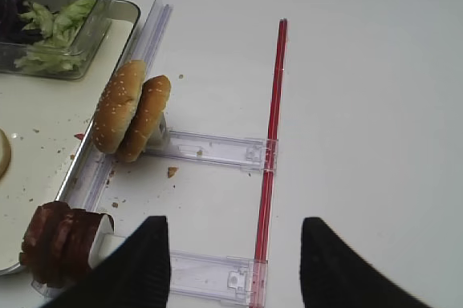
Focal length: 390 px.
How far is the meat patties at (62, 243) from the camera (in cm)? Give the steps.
Physical size: about 4.7 cm
Edges: (28, 227), (88, 255)
Apparent size = sqrt((88 - 28)^2 + (255 - 227)^2) = 66 px
Depth = focal length * physical size / apparent size = 390 * 4.7 / 66 = 27.8 cm
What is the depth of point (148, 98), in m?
0.347
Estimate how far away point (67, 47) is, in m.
0.441
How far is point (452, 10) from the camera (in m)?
0.576
